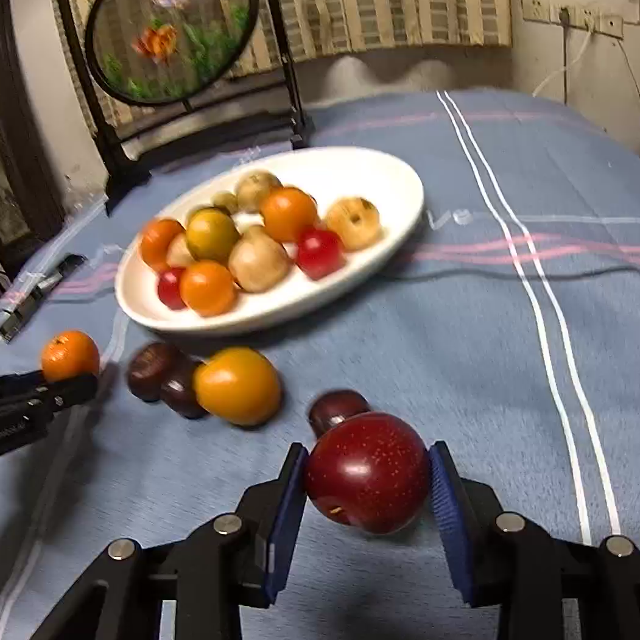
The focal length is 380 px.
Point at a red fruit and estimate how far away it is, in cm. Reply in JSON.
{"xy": [367, 472], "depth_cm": 9.8}
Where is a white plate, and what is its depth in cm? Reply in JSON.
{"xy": [330, 173], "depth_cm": 33.2}
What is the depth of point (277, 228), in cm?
23.0
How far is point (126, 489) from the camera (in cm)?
16.5
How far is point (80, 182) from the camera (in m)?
1.123
